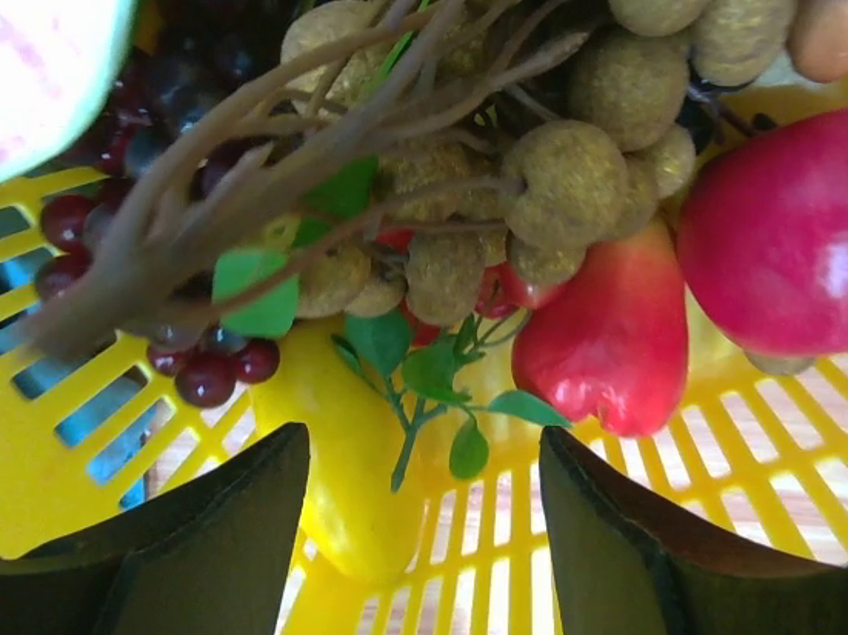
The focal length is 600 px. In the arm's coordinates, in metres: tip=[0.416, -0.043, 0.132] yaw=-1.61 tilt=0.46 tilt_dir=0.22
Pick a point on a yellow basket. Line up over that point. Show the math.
Yellow basket: at (813, 465)
Where the gripper would land: (447, 361)
Error right in the picture ~ 0.121 m
Error up in the picture ~ -0.032 m
Picture right, in the arm's axes = (cos(yaw), sin(yaw)) = (cos(-1.61), sin(-1.61)) = (-0.039, -0.999)
Picture up, in the arm's axes = (-sin(yaw), cos(yaw)) = (0.999, -0.039)
Move = error right * picture right + error up * picture up = 0.121 * (-0.039, -0.999) + (-0.032) * (0.999, -0.039) = (-0.037, -0.120) m
Goal = tip + move = (0.416, -0.043) + (-0.037, -0.120) = (0.379, -0.163) m
Length of the move = sqrt((-0.037)**2 + (-0.120)**2) = 0.126 m
Already lined up (within 0.02 m)? 0.126 >= 0.02, so no
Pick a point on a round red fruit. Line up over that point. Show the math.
Round red fruit: at (203, 380)
Where the gripper would land: (447, 361)
Error right in the picture ~ -0.072 m
Error up in the picture ~ -0.001 m
Picture right, in the arm's axes = (cos(yaw), sin(yaw)) = (cos(-1.61), sin(-1.61)) = (-0.039, -0.999)
Picture up, in the arm's axes = (-sin(yaw), cos(yaw)) = (0.999, -0.039)
Move = error right * picture right + error up * picture up = -0.072 * (-0.039, -0.999) + (-0.001) * (0.999, -0.039) = (0.002, 0.072) m
Goal = tip + move = (0.416, -0.043) + (0.002, 0.072) = (0.418, 0.029) m
Length of the move = sqrt(0.002**2 + 0.072**2) = 0.072 m
Already lined up (within 0.02 m)? 0.072 >= 0.02, so no
